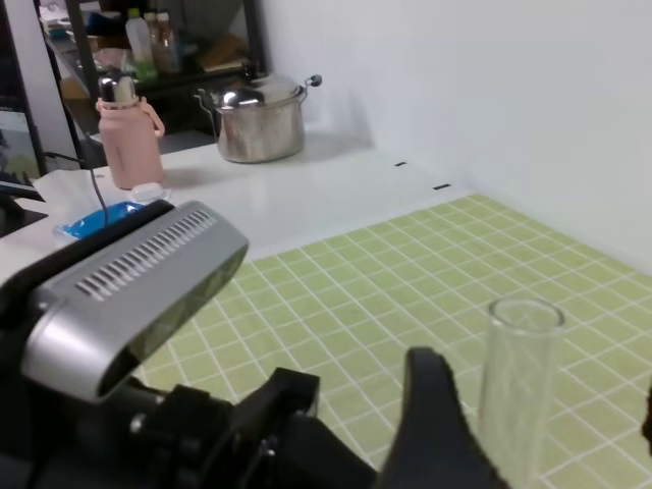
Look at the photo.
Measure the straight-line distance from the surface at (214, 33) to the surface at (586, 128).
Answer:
60.4 inches
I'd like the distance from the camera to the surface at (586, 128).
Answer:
32.8 inches
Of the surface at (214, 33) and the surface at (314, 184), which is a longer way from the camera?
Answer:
the surface at (214, 33)
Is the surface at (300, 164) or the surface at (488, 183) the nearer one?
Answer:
the surface at (488, 183)
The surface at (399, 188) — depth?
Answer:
45.8 inches
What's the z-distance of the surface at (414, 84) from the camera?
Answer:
46.6 inches
